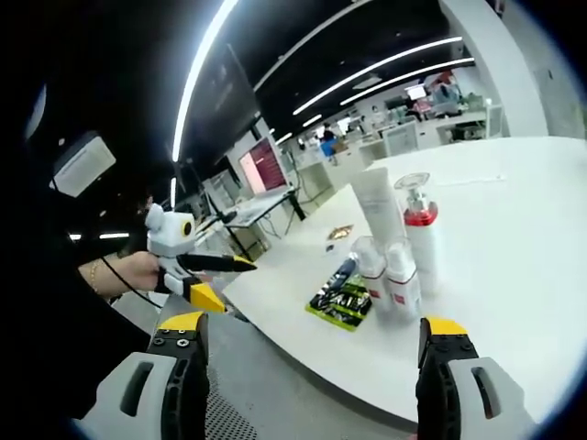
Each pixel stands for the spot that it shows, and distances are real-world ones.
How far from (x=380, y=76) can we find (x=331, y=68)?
2.04 metres

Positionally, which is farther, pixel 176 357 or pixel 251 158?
pixel 251 158

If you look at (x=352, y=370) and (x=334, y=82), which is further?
(x=334, y=82)

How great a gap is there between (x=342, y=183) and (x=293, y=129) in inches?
119.19

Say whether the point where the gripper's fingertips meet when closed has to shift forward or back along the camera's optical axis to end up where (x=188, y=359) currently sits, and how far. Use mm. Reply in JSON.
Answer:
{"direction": "back", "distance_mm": 73}

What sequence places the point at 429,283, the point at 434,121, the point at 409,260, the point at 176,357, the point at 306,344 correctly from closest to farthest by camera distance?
the point at 176,357
the point at 409,260
the point at 429,283
the point at 306,344
the point at 434,121

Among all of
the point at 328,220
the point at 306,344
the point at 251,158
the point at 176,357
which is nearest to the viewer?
the point at 176,357

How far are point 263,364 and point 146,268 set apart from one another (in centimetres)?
24.1

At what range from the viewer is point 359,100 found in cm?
471.4

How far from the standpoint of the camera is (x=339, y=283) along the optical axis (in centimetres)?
34.7

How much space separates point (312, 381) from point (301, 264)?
0.30 meters

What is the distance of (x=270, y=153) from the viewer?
73.9 centimetres

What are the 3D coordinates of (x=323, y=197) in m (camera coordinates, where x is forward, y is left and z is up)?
(3.823, -0.350, 0.634)

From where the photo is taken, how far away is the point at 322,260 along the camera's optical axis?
455 millimetres

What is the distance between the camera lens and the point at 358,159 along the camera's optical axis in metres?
2.64

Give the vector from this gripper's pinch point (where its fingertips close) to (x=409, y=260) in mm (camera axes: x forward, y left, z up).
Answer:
(48, -95, 23)

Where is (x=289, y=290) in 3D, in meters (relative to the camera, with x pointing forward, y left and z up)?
(0.411, 0.036, -0.134)

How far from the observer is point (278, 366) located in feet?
0.82

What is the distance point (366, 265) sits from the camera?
207mm

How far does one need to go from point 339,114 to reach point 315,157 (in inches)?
111.49

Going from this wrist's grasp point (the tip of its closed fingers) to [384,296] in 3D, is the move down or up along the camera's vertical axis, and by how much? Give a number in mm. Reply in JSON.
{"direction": "down", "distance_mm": 26}

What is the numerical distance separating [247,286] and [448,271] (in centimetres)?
48.7

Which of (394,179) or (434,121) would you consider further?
(434,121)

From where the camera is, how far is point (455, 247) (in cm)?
26.4

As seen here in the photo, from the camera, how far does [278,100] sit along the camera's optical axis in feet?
13.02

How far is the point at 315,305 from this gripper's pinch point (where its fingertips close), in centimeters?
21.4

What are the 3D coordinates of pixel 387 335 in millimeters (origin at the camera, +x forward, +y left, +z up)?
(209, -106, -139)
